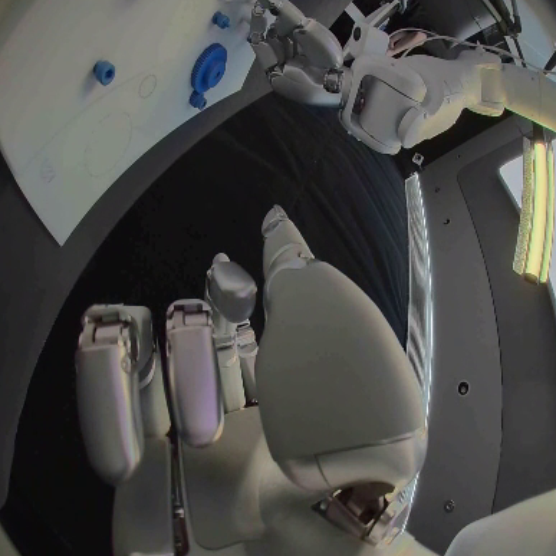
Find the depth of point [417, 164]. (Unit: cm) Use a full sentence.
Looking through the camera, point [417, 164] is about 239.7 centimetres away.

Point [137, 118] — depth (cm)? Use a full sentence.
Looking through the camera, point [137, 118] is about 15.3 centimetres away.

Which has the lower depth value, point [154, 138] or point [221, 95]? Use a full sentence.
From the camera's viewpoint, the closer of point [154, 138] and point [221, 95] is point [154, 138].

In this picture, how far from the camera is point [137, 183] (cm)? Use a full sentence.
From the look of it, point [137, 183] is 25.6 centimetres from the camera.

How much distance separates the camera from point [217, 98] (cm)? Use a full sentence.
Point [217, 98] lies at roughly 29.0 centimetres from the camera.

Estimate depth: point [180, 118]. (Unit: cm) Use a full sentence.
Point [180, 118] appears at a camera distance of 23.2 centimetres.

distance from point [217, 98] to point [154, 138] (cm)? Use a full sentence.
Between point [217, 98] and point [154, 138], the distance is 14.9 centimetres.

